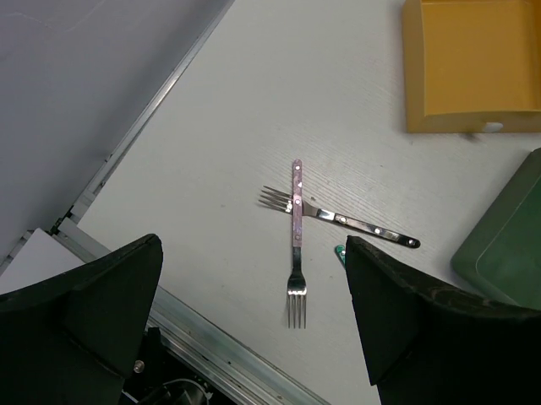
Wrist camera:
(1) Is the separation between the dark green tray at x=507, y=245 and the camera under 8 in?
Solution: no
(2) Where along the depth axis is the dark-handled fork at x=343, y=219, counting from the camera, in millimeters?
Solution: 431 mm
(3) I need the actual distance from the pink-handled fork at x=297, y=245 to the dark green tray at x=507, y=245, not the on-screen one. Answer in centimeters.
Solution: 27.0 cm
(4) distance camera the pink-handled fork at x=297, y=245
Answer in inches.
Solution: 17.0 in
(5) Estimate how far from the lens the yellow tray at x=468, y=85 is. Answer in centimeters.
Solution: 44.8 cm
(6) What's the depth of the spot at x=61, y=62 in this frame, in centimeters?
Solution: 34.8 cm
